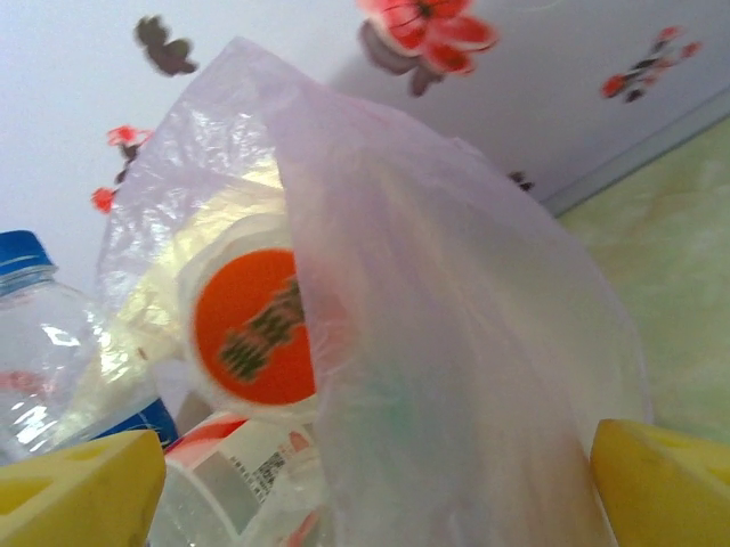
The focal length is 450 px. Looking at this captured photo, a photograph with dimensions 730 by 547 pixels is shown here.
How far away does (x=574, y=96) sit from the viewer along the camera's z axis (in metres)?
0.358

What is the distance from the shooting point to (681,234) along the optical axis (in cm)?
33.5

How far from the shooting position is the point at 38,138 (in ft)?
1.120

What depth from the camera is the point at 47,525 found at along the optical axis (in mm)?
63

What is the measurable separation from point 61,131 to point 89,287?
0.204 meters

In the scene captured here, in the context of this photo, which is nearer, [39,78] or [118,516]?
[118,516]

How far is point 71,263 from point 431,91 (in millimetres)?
395

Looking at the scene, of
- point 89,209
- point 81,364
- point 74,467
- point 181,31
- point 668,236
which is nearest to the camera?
point 74,467

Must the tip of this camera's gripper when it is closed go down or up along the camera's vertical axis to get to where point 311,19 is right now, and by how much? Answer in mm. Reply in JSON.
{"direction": "up", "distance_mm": 206}

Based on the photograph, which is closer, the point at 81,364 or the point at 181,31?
the point at 81,364

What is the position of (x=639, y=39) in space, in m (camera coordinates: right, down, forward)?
(0.201, -0.174, 0.325)

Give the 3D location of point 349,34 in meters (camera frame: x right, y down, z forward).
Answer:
(-0.013, -0.165, 0.304)

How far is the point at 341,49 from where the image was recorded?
31.1 centimetres

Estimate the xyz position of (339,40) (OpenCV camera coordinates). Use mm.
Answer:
(-20, -162, 306)

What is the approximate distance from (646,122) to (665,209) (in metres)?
0.088

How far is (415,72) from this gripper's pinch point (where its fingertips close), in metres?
0.304

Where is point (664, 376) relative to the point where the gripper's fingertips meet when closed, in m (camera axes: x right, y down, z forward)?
(0.206, 0.035, 0.215)

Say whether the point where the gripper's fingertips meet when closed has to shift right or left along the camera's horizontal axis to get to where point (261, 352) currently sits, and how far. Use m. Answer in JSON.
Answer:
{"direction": "left", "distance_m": 0.037}

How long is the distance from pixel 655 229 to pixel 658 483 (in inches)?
13.26

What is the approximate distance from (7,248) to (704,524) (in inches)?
9.66

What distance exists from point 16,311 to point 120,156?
0.206 m

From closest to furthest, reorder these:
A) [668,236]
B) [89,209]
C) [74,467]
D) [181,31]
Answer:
[74,467], [181,31], [668,236], [89,209]

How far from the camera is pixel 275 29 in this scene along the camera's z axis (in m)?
0.296

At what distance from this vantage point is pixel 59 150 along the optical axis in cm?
35.2

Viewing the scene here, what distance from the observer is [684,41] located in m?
0.330

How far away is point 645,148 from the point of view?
0.394m

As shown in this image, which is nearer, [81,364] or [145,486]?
[145,486]
